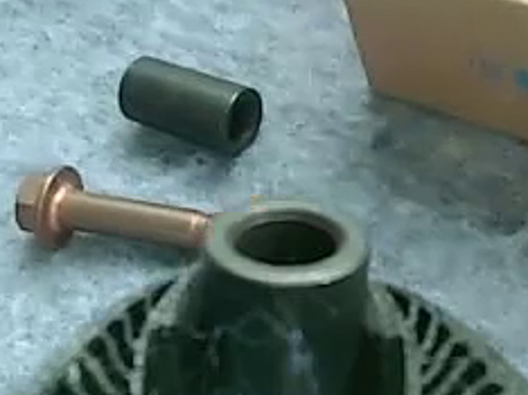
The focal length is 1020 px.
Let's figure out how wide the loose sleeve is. Around 1.7 centimeters across.
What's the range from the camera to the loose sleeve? I'd say 25.4 centimeters.
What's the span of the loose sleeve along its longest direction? It measures roughly 3.8 centimeters.
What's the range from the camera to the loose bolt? 24.4 centimeters from the camera.
